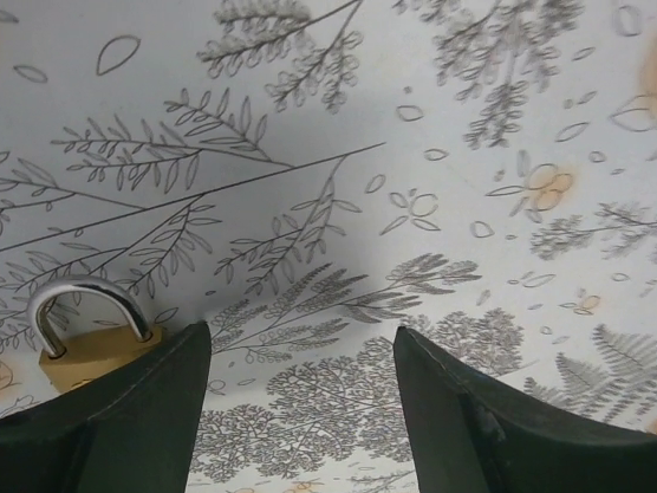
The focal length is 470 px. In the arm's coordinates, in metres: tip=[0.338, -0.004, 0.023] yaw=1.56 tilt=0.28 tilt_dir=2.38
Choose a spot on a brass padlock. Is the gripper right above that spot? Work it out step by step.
Brass padlock: at (72, 362)
Where the gripper would land: (297, 317)
Offset right in the picture ≈ -0.069 m
Offset up in the picture ≈ 0.004 m
Picture right, in the arm's axes = (cos(yaw), sin(yaw)) = (cos(1.56), sin(1.56)) = (0.011, 1.000)
Picture up, in the arm's axes = (-sin(yaw), cos(yaw)) = (-1.000, 0.011)
Move = offset right · picture right + offset up · picture up = -0.069 · (0.011, 1.000) + 0.004 · (-1.000, 0.011) = (-0.005, -0.069) m
Target = tip + move = (0.338, -0.004) + (-0.005, -0.069) = (0.333, -0.073) m
Length of the move = √((-0.005)² + (-0.069)²) = 0.069 m
Lined up (within 0.02 m)? 0.069 ≥ 0.02, so no
